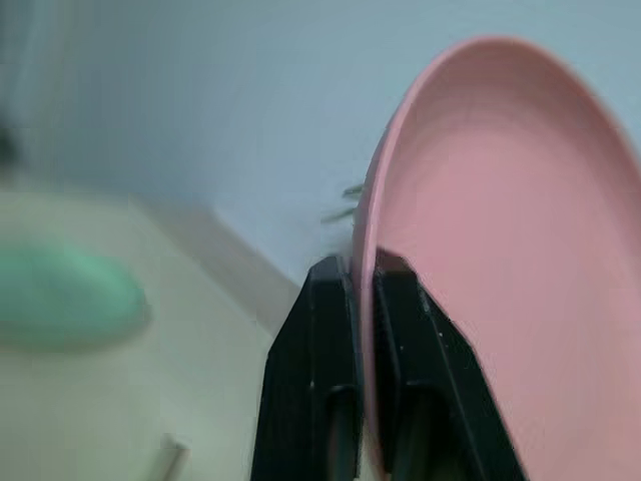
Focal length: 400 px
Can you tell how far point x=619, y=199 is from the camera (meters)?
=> It's about 0.176 m away.
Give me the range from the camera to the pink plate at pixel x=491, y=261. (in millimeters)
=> Roughly 139 mm.
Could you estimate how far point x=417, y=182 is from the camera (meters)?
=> Approximately 0.125 m.
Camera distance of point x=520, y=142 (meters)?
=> Roughly 0.155 m.
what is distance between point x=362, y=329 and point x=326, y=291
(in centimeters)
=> I get 1.0 cm.
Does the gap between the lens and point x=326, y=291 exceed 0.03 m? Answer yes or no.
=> yes
